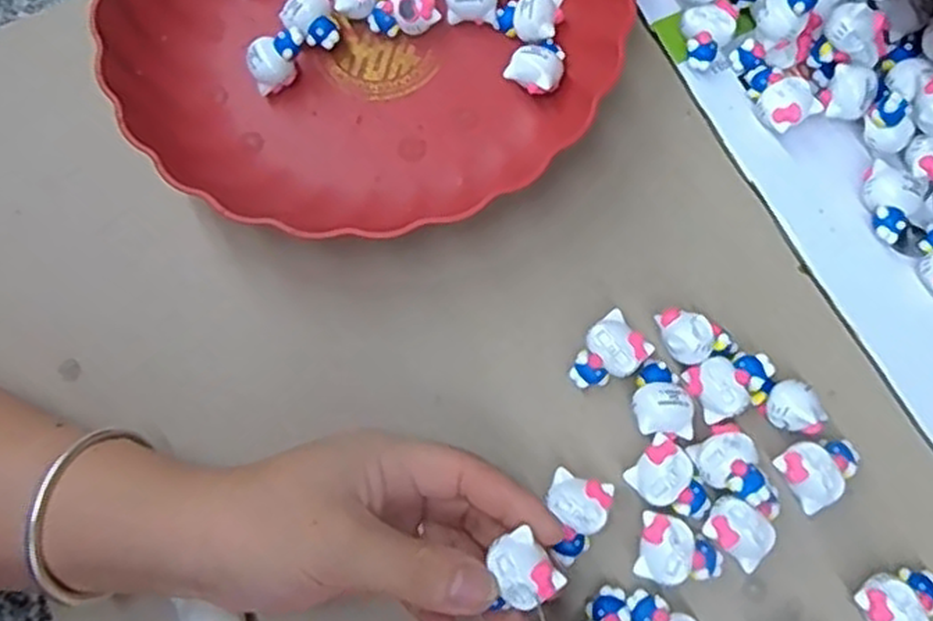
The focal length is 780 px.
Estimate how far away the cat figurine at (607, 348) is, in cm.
34.5
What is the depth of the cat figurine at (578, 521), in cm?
32.3
